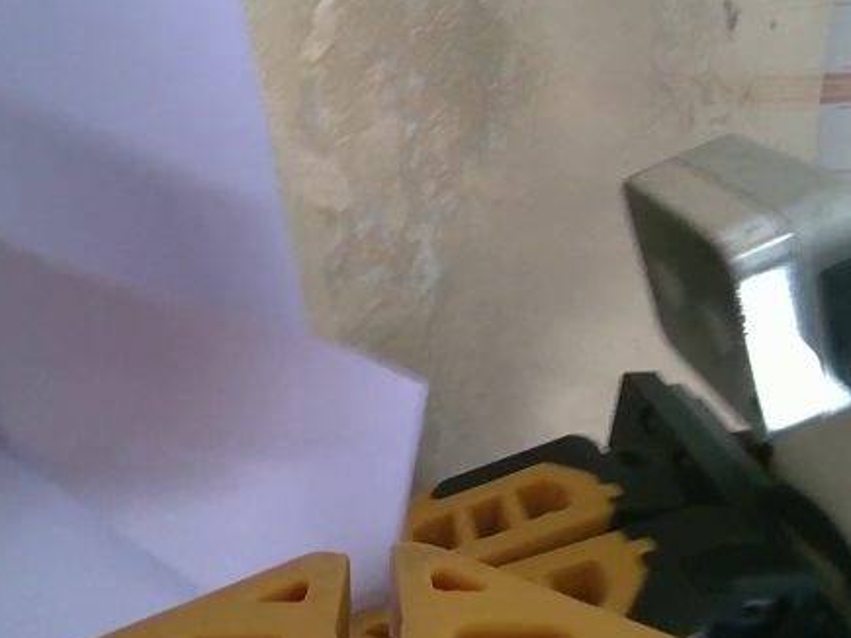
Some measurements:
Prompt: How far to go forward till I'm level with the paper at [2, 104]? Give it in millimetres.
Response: ~28 millimetres.

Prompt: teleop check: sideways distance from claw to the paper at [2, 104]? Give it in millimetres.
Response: Left by 46 millimetres.

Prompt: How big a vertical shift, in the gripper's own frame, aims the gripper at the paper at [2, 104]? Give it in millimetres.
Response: Up by 52 millimetres.

